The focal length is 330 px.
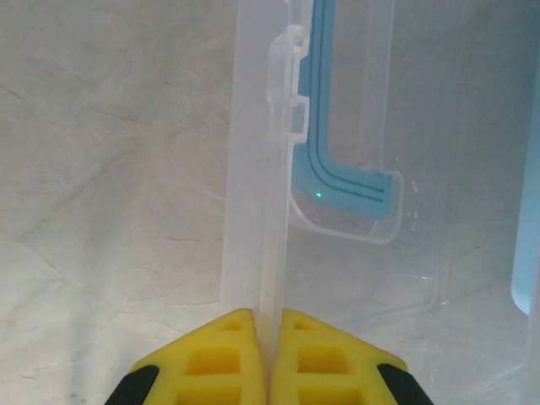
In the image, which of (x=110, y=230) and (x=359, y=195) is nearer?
(x=359, y=195)

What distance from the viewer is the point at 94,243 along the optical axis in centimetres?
27.3

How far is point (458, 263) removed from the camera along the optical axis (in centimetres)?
23.5

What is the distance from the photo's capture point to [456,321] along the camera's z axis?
23.8 cm

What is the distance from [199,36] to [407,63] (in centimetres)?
15.5

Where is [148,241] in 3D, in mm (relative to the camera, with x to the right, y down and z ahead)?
(-94, 31, 267)

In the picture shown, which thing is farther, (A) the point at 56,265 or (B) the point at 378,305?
(A) the point at 56,265

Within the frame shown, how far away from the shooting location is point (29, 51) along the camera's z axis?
0.891ft

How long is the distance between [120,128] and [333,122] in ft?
0.551

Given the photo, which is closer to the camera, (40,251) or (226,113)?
(226,113)

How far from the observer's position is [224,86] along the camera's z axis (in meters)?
0.251

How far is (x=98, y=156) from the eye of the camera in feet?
0.881

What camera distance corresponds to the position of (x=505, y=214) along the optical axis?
22.9 cm

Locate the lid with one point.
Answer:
[261,211]

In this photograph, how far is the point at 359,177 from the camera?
240mm

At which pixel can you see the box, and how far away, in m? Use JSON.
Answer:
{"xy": [342, 187], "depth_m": 0.240}

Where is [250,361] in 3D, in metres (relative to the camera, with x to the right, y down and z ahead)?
(-0.003, 0.032, 0.067)

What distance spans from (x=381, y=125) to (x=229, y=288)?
167mm
